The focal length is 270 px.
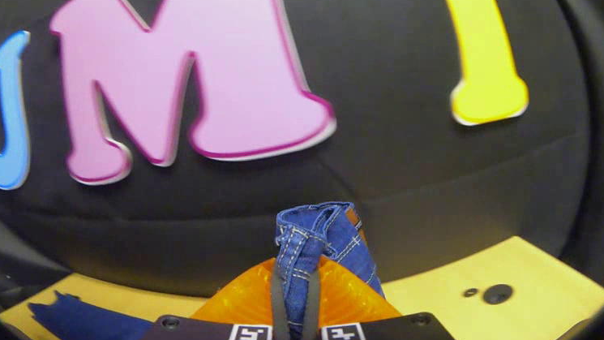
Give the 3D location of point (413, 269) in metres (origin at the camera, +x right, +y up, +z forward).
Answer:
(0.243, -0.256, 0.502)

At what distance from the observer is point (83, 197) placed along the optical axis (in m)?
0.371

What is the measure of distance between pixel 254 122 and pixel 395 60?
0.732 feet

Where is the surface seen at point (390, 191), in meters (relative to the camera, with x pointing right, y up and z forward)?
(0.144, -0.043, 0.408)

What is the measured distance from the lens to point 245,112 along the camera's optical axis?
33.2 centimetres

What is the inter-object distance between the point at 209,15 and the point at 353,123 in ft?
0.867

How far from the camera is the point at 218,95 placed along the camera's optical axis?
1.048ft

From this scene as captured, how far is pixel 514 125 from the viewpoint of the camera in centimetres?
37.5

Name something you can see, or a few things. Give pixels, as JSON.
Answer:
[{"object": "bunched denim waist", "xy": [319, 235]}]

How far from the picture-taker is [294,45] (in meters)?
0.299

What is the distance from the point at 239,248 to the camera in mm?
429

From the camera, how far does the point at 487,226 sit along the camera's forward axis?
0.481 metres

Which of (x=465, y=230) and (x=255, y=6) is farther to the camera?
(x=465, y=230)

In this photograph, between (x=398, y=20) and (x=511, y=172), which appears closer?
(x=398, y=20)

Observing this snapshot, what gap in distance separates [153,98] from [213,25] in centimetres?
14.4

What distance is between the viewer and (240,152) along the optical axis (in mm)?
354

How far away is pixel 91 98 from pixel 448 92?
0.569 metres
